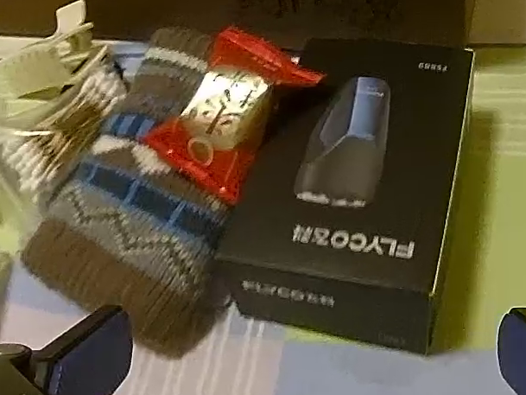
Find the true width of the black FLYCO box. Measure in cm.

7.8 centimetres

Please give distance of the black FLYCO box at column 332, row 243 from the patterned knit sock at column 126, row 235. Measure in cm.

8.9 centimetres

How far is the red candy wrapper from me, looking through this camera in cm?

25.4 centimetres

